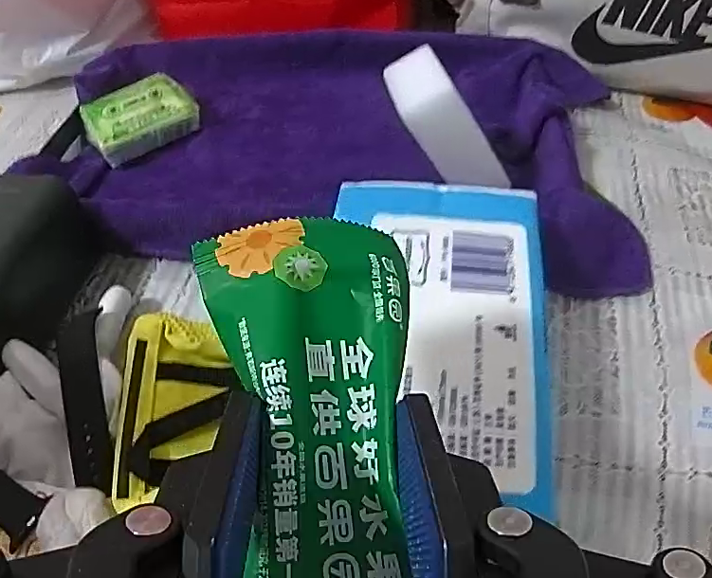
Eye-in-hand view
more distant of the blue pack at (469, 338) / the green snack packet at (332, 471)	blue pack
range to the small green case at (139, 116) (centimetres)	36.5
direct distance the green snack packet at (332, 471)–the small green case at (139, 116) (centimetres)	32.8
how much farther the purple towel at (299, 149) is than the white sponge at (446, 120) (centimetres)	10.2
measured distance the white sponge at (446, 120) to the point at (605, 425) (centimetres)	15.9
